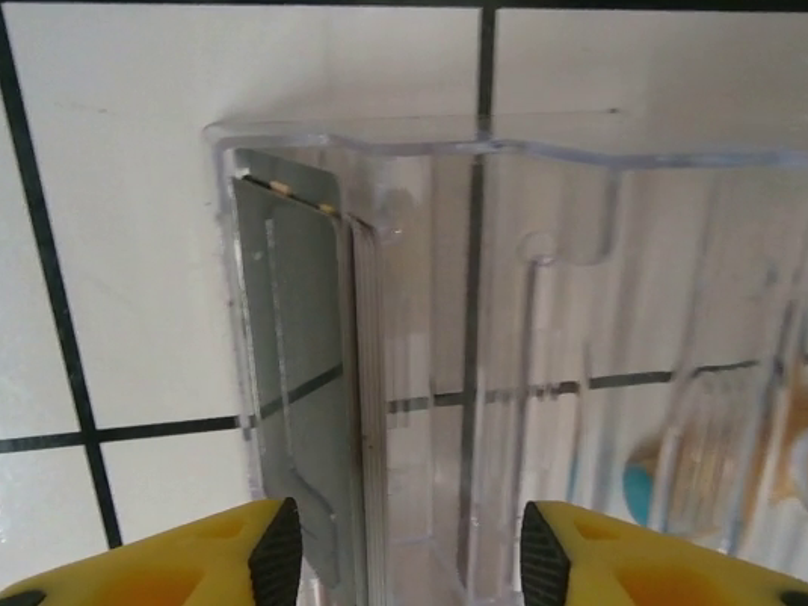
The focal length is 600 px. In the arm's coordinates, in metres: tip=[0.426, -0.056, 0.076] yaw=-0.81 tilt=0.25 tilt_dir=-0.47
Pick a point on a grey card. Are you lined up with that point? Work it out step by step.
Grey card: at (292, 383)
Spot straight below the gripper: (393, 476)
Gap right in the picture ≈ -0.016 m
Gap up in the picture ≈ 0.007 m
Picture right, in the arm's axes = (cos(yaw), sin(yaw)) = (cos(-0.81), sin(-0.81)) = (0.689, -0.724)
Picture up, in the arm's axes = (-sin(yaw), cos(yaw)) = (0.724, 0.689)
Move = gap right * picture right + gap up * picture up = -0.016 * (0.689, -0.724) + 0.007 * (0.724, 0.689) = (-0.006, 0.016) m
New position = tip + move = (0.426, -0.056) + (-0.006, 0.016) = (0.420, -0.040) m
Distance to move = sqrt((-0.006)^2 + 0.016^2) = 0.017 m
Lined up (within 0.02 m)? 0.017 < 0.02, so yes
